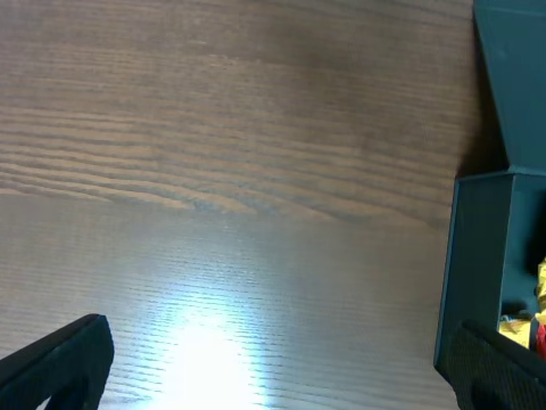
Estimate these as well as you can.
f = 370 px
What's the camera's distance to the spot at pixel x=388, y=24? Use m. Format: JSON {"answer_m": 0.345}
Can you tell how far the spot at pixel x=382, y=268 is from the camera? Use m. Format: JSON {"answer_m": 0.346}
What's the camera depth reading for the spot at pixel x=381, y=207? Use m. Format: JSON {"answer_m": 0.346}
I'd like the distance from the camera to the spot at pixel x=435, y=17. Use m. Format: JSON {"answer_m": 0.345}
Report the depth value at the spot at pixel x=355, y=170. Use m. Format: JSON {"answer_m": 0.345}
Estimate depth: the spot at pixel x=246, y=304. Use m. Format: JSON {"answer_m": 0.346}
